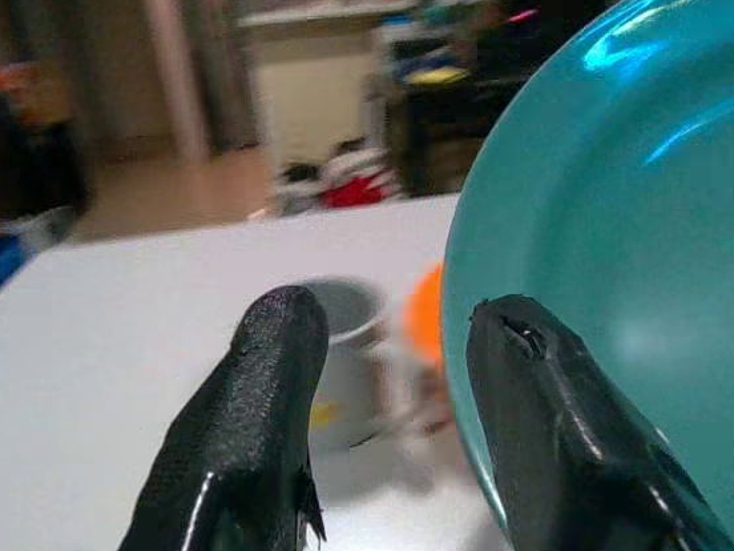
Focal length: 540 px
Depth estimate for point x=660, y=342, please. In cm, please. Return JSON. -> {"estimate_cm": 13.9}
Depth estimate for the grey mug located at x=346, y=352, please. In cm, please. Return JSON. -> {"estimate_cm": 30.0}
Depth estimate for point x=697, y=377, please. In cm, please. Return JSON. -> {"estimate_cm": 13.3}
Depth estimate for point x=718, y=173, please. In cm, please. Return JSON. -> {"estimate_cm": 14.6}
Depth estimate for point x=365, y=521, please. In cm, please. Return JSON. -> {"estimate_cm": 28.7}
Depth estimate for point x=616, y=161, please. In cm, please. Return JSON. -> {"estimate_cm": 15.4}
